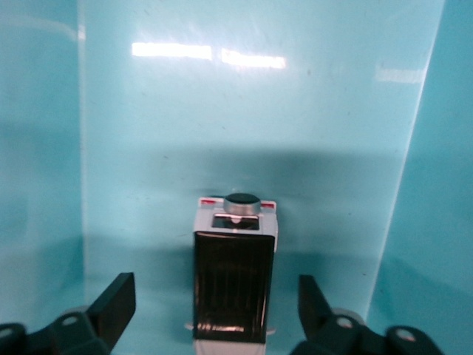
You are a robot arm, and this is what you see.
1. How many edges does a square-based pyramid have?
Eight edges
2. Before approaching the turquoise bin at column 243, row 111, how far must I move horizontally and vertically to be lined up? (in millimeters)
14 mm to the right; 100 mm up.
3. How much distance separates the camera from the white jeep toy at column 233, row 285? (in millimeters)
160 mm.
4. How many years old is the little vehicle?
Can't tell from the photo
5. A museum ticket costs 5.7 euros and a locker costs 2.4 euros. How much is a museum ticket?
A museum ticket costs 5.7 euros.
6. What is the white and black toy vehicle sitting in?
A turquoise bin
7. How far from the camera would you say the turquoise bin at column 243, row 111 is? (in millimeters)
185 mm.
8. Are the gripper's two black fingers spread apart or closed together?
The two fingers are spread apart.
